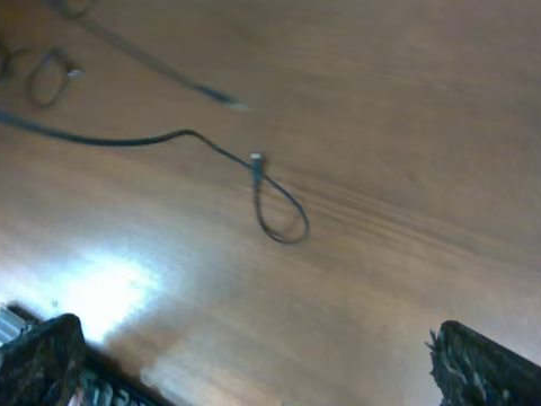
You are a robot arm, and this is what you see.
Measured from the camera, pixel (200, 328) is 0.493 metres away.
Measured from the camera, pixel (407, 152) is 0.404 metres away.
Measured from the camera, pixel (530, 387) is 0.064 metres away.
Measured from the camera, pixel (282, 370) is 0.445 metres away.
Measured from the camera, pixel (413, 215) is 0.397 metres away.
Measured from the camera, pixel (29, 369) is 0.072 metres away.
